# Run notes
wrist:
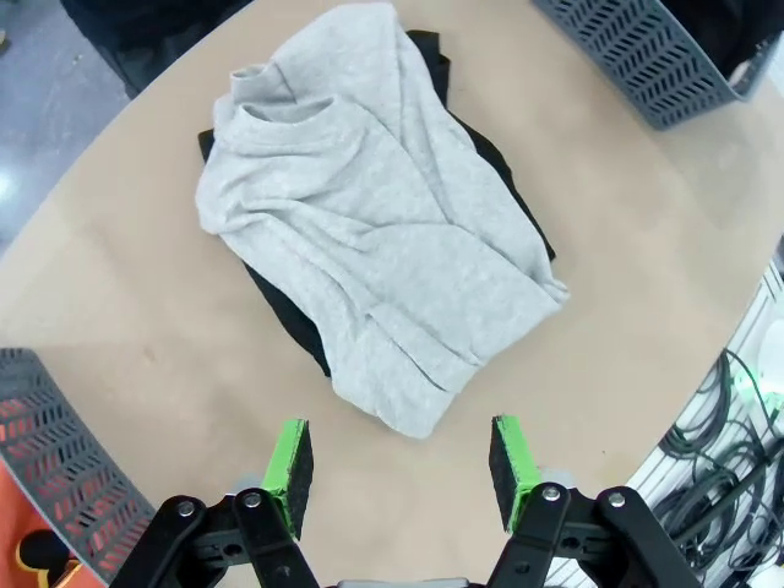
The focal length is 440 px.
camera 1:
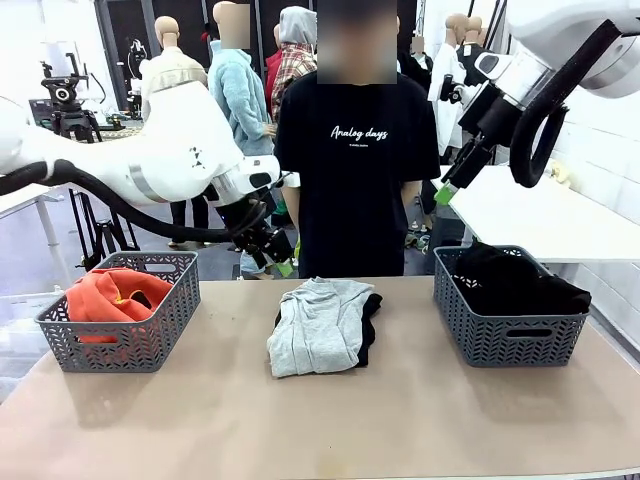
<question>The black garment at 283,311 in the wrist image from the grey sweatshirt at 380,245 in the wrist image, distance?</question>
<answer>As the crow flies, the black garment at 283,311 in the wrist image to the grey sweatshirt at 380,245 in the wrist image is 8.6 cm.</answer>
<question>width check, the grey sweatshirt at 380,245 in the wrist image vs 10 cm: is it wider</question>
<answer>yes</answer>
